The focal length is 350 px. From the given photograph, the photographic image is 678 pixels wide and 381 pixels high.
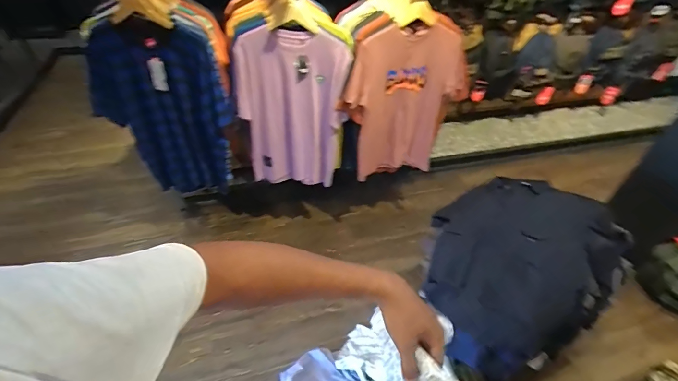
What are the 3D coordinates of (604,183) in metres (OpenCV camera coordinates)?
(1.733, -0.049, 2.251)

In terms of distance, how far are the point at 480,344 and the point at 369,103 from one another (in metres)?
0.993

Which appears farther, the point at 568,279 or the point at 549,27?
the point at 549,27

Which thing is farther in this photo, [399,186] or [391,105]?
[399,186]

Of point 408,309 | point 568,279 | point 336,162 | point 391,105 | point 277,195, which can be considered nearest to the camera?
point 408,309

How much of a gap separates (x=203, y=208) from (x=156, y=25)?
3.597 feet

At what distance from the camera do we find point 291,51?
135.9 centimetres

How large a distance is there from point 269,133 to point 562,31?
211.1 cm

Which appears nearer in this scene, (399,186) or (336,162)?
(336,162)

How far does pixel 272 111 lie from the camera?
1.574 m

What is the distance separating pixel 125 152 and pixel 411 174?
1.899 meters

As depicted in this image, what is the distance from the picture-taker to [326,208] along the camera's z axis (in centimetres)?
207.5

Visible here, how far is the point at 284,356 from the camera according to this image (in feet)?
4.800

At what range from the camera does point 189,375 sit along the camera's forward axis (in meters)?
1.430

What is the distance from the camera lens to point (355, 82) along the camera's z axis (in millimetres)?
1420

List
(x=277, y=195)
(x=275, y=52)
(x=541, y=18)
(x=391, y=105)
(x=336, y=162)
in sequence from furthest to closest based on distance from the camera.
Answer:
(x=541, y=18)
(x=277, y=195)
(x=336, y=162)
(x=391, y=105)
(x=275, y=52)

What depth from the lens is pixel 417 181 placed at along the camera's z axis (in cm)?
226.3

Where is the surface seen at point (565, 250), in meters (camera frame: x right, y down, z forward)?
(0.697, 0.184, 1.062)

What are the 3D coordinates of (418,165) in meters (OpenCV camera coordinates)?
(0.415, -0.131, 1.790)

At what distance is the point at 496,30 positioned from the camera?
2.196 m

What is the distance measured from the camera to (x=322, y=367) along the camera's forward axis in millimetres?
1419

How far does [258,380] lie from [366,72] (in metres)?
1.332

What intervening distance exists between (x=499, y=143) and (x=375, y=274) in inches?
92.86
